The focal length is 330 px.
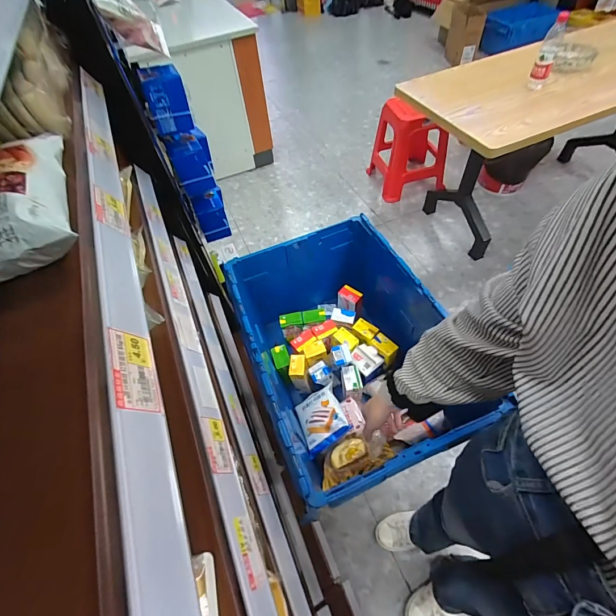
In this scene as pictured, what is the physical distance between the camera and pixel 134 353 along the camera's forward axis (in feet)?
0.866

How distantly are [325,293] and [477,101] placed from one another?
3.074ft

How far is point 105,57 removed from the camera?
2.393 feet

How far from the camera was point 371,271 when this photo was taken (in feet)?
3.435

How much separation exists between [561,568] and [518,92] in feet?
5.037

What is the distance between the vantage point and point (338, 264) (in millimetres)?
1003

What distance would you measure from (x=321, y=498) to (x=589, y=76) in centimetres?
173.7

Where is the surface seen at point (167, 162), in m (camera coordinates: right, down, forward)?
(-0.351, -0.365, 0.818)

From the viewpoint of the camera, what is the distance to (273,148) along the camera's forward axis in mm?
2392

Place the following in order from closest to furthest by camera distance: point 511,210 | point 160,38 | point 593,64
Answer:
point 160,38 < point 593,64 < point 511,210

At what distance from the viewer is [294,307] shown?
1.072 metres

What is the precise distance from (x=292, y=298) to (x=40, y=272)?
2.540 feet

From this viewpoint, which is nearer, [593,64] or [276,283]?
[276,283]

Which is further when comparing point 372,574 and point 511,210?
point 511,210

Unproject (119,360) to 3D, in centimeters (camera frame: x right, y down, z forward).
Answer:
(-14.0, 3.8, 24.8)

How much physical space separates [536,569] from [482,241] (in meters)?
1.498

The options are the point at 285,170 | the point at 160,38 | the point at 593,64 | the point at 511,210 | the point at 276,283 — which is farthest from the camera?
the point at 285,170

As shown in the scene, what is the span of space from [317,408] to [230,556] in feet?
1.642

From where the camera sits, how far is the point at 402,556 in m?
1.048

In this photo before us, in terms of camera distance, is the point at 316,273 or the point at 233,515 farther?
the point at 316,273

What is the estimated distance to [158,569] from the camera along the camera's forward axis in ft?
0.617

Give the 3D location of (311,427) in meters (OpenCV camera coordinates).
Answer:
(0.009, 0.283, 0.808)

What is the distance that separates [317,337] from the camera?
912 millimetres
